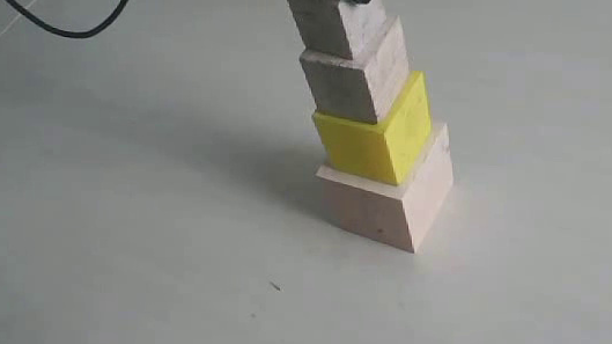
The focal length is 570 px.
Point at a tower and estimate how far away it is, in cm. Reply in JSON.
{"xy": [376, 143], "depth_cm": 39.7}
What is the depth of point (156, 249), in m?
0.56
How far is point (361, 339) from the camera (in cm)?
46.2
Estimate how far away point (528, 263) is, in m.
0.46
